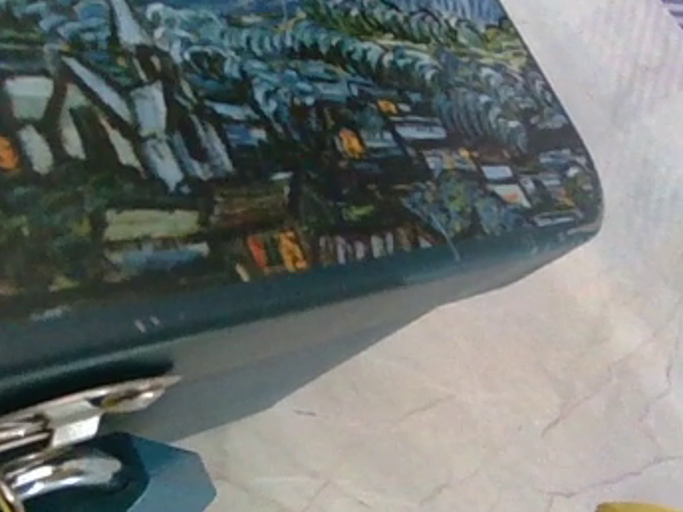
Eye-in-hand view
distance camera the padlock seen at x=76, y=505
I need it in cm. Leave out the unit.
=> 8.7
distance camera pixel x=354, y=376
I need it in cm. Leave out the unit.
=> 17.1
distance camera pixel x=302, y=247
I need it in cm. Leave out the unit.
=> 7.1
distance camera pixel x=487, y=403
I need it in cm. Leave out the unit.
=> 19.7
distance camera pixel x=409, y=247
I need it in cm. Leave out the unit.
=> 7.8
